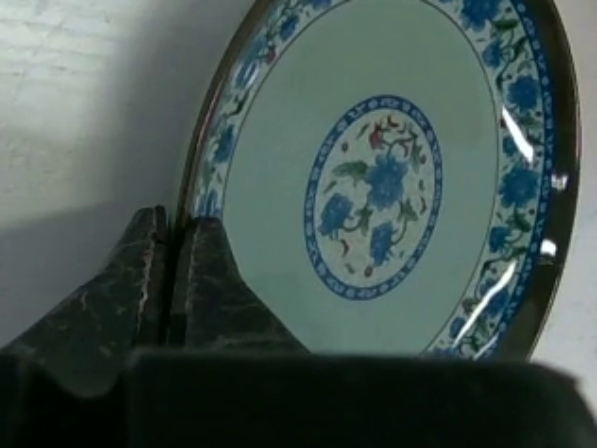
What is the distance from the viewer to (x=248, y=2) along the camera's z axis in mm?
166

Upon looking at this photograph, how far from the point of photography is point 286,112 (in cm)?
17.0

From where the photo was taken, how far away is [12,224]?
5.42 inches

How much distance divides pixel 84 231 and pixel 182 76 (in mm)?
39

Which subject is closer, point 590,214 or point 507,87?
point 507,87

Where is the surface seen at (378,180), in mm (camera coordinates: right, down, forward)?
(21, -12, 198)

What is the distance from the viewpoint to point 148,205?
15.8cm

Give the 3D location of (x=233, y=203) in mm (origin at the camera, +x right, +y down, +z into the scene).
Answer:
(-15, -5, 164)

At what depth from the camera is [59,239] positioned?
145 mm

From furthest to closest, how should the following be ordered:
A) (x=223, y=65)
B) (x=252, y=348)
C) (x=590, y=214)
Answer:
1. (x=590, y=214)
2. (x=223, y=65)
3. (x=252, y=348)

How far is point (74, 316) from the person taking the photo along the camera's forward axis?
0.091m

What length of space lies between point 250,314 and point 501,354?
0.158 metres

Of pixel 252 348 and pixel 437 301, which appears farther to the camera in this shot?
pixel 437 301

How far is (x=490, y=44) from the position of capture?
209mm

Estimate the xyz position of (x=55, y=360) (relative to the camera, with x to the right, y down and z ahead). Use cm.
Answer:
(-2.6, 1.4, 7.7)

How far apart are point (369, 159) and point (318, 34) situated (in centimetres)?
3.8

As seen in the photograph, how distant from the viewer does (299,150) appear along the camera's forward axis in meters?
0.176

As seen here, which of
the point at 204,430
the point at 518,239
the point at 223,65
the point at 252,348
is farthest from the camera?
the point at 518,239

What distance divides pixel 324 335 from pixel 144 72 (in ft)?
0.271

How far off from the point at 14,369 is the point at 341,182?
152 millimetres

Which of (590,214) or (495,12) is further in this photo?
(590,214)

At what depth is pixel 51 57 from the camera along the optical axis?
0.449 feet
